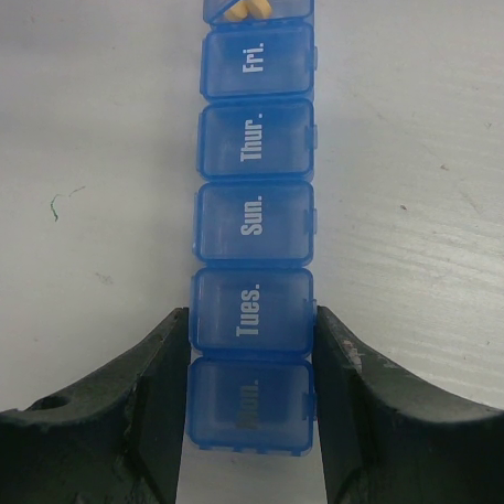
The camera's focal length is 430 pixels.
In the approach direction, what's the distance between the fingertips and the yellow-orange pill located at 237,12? 88 mm
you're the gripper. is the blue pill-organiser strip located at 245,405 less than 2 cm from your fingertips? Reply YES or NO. NO
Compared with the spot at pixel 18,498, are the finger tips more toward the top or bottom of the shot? top
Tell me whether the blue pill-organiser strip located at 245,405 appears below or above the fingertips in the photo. below
